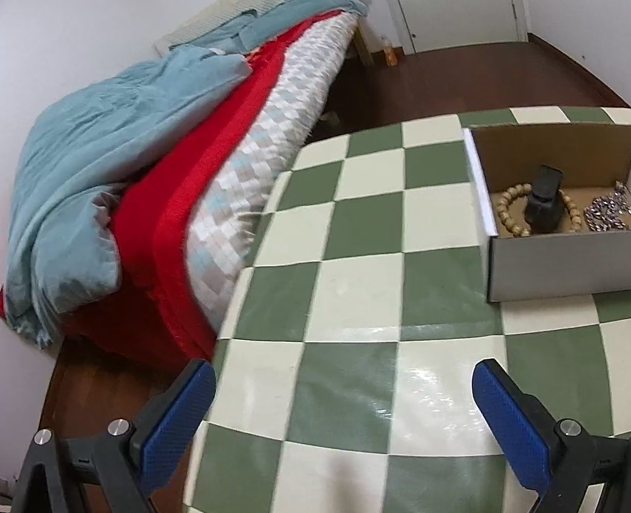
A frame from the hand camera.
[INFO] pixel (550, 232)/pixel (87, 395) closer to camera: pixel (550, 232)
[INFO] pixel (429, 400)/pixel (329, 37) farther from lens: pixel (329, 37)
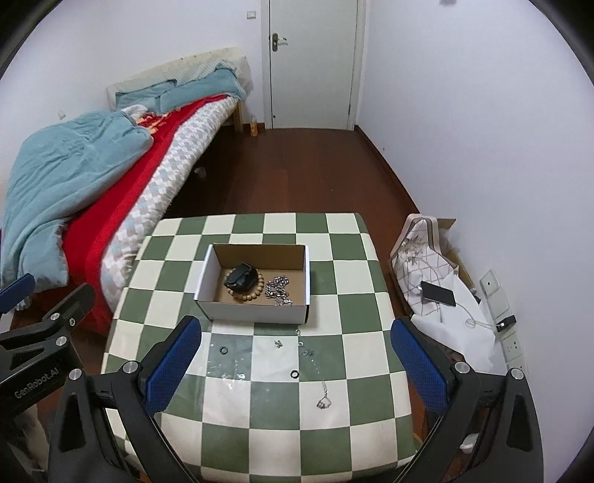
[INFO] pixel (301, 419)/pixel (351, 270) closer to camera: pixel (301, 419)
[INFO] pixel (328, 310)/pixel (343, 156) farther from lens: pixel (343, 156)
